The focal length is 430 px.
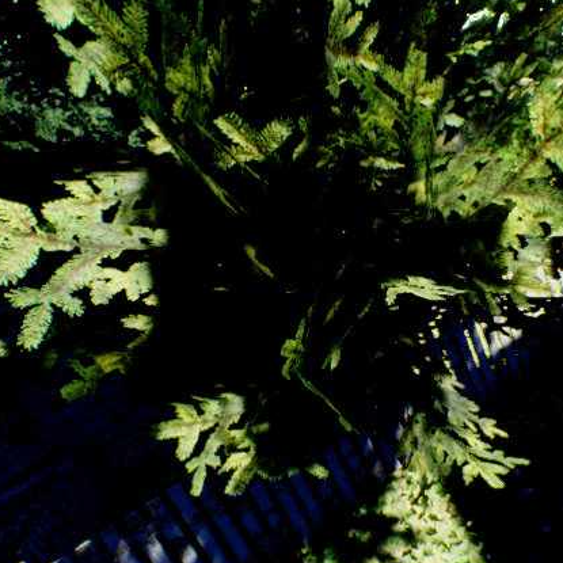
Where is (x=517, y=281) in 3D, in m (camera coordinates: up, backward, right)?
(0.00, -3.07, 1.78)

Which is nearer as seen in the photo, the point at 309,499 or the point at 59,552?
the point at 309,499

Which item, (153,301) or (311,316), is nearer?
(311,316)

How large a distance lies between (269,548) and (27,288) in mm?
3681

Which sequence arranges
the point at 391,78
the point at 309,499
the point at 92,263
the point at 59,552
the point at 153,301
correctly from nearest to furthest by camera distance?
the point at 391,78, the point at 92,263, the point at 153,301, the point at 309,499, the point at 59,552

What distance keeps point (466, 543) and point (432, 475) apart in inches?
42.2

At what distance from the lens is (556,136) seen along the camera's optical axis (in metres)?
2.42

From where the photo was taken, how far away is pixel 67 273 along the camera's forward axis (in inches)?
122

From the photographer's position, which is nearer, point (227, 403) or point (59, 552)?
point (227, 403)

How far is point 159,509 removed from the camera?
170 inches

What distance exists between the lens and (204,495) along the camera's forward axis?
4.44 metres

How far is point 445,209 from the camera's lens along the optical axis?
3436mm

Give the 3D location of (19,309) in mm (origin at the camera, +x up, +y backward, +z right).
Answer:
(-212, -3164, -1738)

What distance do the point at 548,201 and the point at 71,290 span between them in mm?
3149

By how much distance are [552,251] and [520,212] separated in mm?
1750

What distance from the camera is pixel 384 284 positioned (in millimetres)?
2732

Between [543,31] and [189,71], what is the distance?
3.67 meters

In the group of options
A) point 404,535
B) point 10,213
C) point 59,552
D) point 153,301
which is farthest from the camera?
point 59,552

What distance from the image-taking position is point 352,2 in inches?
146

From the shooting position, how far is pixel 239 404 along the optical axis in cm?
371

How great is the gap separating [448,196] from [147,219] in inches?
94.3

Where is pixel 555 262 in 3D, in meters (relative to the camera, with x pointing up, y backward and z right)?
(0.19, -4.05, 2.74)

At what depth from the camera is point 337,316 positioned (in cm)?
314
